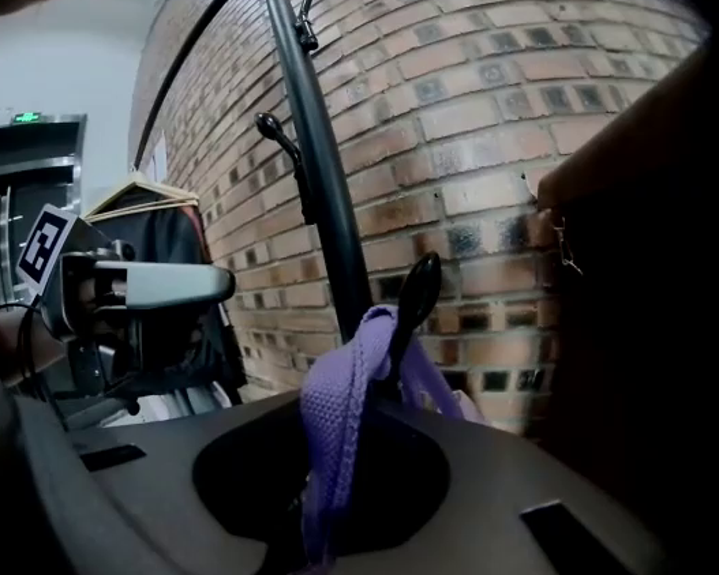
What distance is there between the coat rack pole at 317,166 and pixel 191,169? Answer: 84.9 cm
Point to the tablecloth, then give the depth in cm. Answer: No tablecloth visible
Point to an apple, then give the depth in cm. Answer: Can't see any apple
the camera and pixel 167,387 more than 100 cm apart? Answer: No
